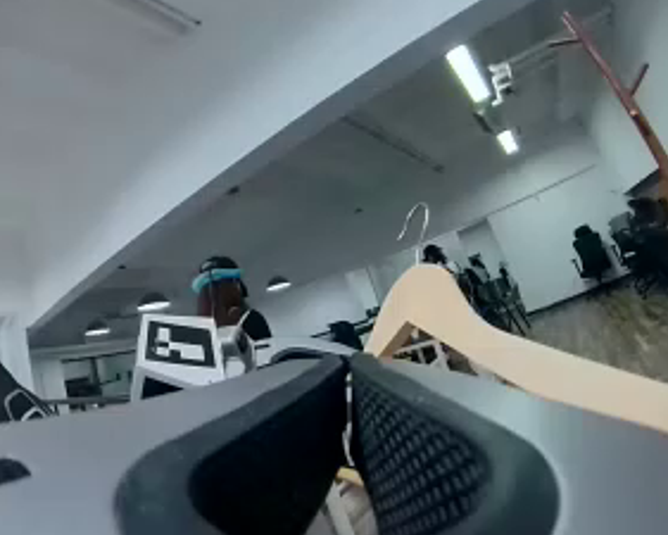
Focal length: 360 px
Q1. How far is it from the surface at (362, 20) over to the surface at (51, 122) (m)? Format: JSON
A1. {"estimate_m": 2.93}

Q2. How far away from the viewer does the surface at (120, 227) sit (m)? Format: JSON
A2. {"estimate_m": 2.67}

Q3. Which is at a greater distance from the camera, the surface at (51, 122) or the surface at (362, 20)? Format: JSON
A3. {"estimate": "surface at (51, 122)"}

Q4. Please verify whether the lens is less than 0.4 metres from the surface at (405, 310). Format: JSON
A4. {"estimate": true}

Q5. Find the distance between the surface at (607, 48) and the camera. Use m. Format: JSON
A5. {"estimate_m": 2.58}

Q6. Give me the depth of the surface at (86, 143). Use m. Format: JSON
A6. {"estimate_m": 2.96}

